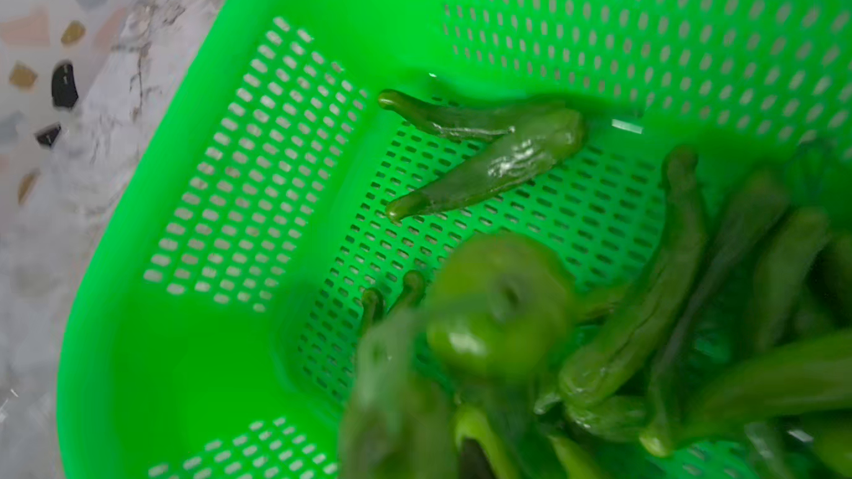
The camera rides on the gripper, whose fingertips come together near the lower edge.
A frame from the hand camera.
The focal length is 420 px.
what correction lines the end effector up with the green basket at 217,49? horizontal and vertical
left: 90 millimeters; up: 70 millimeters
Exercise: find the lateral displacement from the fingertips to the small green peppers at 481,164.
right: 29 millimeters
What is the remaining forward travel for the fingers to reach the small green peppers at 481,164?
135 millimeters
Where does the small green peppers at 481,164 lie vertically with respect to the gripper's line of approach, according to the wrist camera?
up: 21 millimeters
